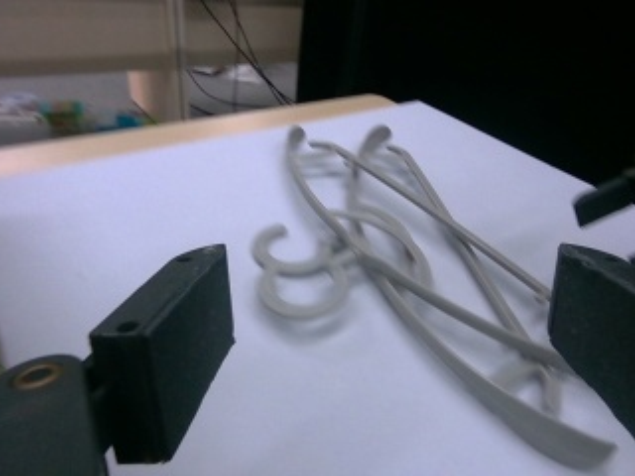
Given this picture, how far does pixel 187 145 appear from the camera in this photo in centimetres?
48.8

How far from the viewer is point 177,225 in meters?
0.376

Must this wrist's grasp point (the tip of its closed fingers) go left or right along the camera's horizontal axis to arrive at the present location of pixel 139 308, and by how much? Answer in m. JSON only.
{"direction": "left", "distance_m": 0.050}

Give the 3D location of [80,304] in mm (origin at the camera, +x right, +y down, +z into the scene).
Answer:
(-155, 44, 297)

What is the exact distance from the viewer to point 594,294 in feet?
0.266

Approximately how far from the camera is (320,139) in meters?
0.539

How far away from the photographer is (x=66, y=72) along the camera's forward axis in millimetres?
1463

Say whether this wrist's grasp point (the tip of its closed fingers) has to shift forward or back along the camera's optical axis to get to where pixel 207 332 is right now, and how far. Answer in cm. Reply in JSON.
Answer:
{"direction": "back", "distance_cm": 2.4}

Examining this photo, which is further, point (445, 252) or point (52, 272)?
point (445, 252)

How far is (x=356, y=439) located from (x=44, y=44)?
159.3 centimetres

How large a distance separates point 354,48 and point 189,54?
61.4 centimetres

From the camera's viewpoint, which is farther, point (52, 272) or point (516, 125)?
point (516, 125)

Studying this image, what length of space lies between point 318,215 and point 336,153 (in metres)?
0.154

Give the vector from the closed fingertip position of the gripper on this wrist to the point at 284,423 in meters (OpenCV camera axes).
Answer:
(-0.038, 0.096, 0.131)

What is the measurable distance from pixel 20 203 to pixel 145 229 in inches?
4.18

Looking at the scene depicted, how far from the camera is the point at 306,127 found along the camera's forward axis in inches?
22.03

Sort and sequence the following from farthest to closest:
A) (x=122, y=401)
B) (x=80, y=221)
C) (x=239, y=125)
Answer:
1. (x=239, y=125)
2. (x=80, y=221)
3. (x=122, y=401)

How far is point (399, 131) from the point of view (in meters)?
0.588

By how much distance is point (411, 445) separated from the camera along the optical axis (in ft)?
0.780

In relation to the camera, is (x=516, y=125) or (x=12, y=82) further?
(x=12, y=82)

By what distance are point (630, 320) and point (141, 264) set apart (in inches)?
12.65

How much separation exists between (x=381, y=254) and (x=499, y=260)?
10.2 centimetres

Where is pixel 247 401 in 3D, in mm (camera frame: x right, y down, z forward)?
(-40, 94, 252)

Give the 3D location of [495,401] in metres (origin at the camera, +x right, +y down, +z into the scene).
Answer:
(0.109, 0.101, 0.254)

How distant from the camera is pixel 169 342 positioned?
7.3 centimetres

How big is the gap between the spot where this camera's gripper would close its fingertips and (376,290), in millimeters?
229

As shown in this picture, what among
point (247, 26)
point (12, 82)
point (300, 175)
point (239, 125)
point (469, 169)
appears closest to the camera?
point (300, 175)
